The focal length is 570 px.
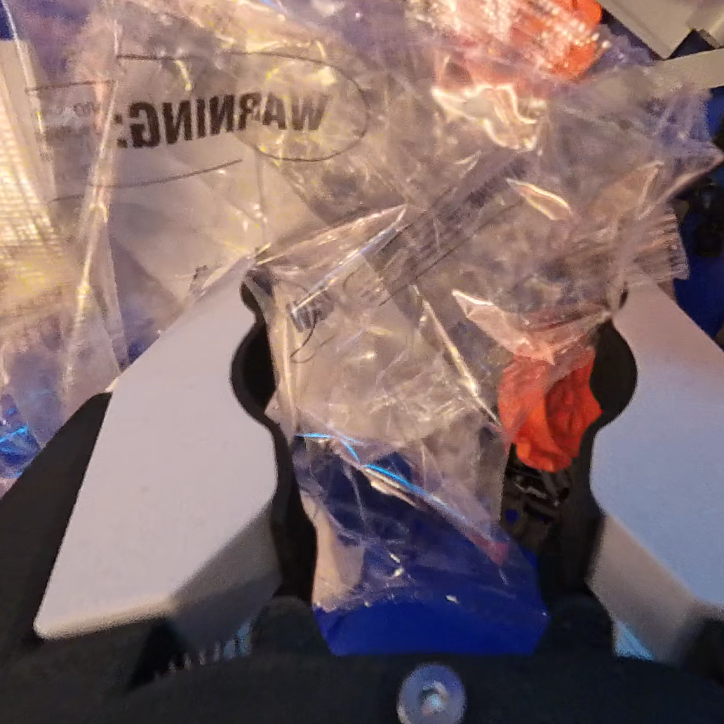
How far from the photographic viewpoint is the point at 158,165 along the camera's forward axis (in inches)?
4.35

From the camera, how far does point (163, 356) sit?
102mm

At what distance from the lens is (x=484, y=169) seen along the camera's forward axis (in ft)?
0.332

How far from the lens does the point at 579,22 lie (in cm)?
9.7

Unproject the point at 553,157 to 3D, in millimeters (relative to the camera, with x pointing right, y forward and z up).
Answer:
(36, 98, 39)

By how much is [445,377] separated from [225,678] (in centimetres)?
7.6

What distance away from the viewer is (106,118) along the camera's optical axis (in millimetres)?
105

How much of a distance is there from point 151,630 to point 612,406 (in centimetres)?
7.7

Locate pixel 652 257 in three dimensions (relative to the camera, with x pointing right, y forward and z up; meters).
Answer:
(0.059, 0.105, 0.021)

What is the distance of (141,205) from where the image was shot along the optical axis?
0.375ft

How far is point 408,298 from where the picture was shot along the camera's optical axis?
0.376 feet

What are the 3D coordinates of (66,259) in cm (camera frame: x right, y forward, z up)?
(-5.6, 11.7, 2.1)

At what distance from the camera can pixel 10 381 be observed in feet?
0.425

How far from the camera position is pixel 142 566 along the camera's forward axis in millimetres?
71
